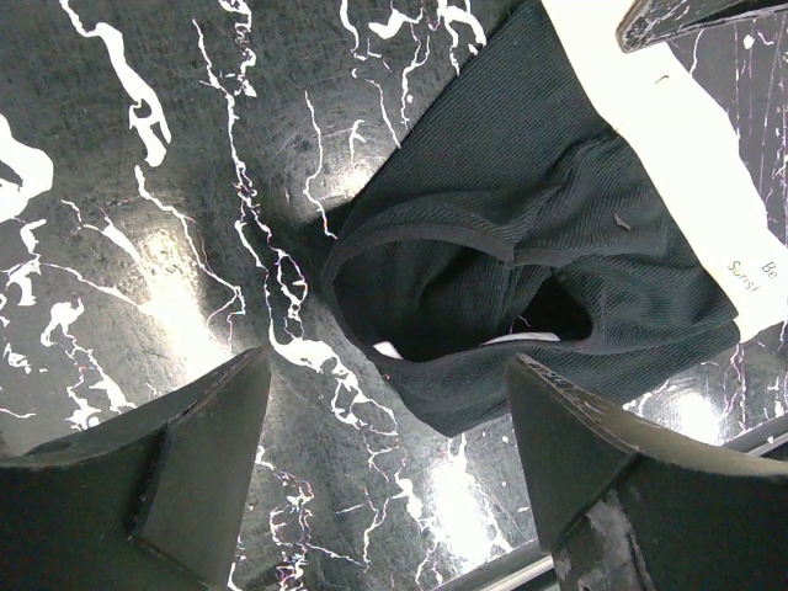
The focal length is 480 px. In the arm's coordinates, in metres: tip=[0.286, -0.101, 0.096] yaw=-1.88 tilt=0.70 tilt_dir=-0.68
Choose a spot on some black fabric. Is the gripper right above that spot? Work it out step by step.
Black fabric: pixel (512, 216)
Where the gripper would land: (349, 315)
Error right in the image ≈ 0.067 m
Error up in the image ≈ 0.043 m
Image right, in the arm's axes = (cos(yaw), sin(yaw)) = (cos(-1.88), sin(-1.88)) = (-0.304, -0.953)
Image up, in the arm's axes = (-sin(yaw), cos(yaw)) = (0.953, -0.304)
Move = error right × image right + error up × image up = 0.067 × (-0.304, -0.953) + 0.043 × (0.953, -0.304) = (0.021, -0.077) m
Goal = tip + move = (0.286, -0.101) + (0.021, -0.077) = (0.307, -0.178) m
Distance to move = √(0.021² + (-0.077)²) = 0.080 m
Lined up (within 0.02 m)? 0.080 ≥ 0.02, so no
